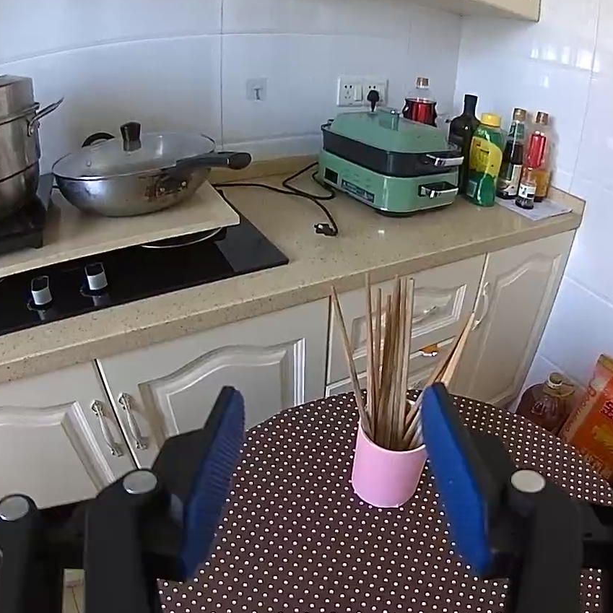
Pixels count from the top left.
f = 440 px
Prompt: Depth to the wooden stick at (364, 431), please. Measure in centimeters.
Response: around 43.7 centimeters

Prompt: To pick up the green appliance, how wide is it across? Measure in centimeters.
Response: around 33.3 centimeters

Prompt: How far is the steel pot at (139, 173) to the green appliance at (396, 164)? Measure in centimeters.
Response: around 51.6 centimeters

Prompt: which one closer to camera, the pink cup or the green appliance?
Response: the pink cup

